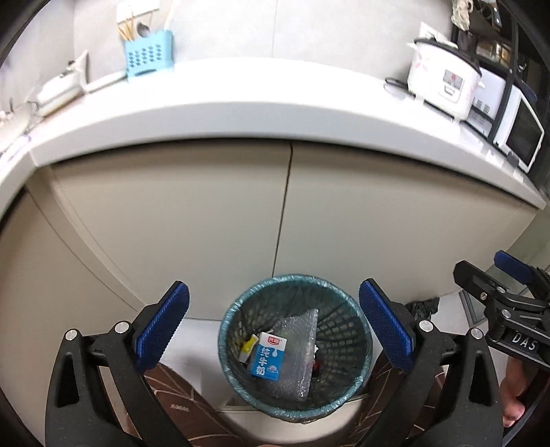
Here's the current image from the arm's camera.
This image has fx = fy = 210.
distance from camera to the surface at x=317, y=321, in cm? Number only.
46.8
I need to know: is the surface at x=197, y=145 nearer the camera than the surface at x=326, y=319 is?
yes
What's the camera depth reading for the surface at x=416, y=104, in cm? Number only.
33.5
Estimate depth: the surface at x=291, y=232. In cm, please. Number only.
33.7
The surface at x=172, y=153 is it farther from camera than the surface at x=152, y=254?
no
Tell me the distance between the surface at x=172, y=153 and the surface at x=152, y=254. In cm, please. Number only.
24.3
